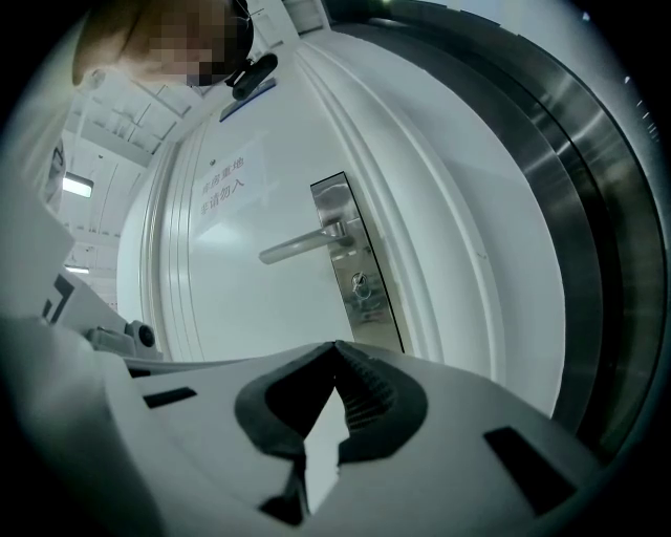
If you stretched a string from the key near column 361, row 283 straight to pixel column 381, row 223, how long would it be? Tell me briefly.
About 92 mm.
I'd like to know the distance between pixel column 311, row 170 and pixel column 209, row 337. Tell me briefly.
Roughly 477 mm.
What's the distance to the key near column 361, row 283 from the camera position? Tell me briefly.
Roughly 235 mm from the viewpoint.
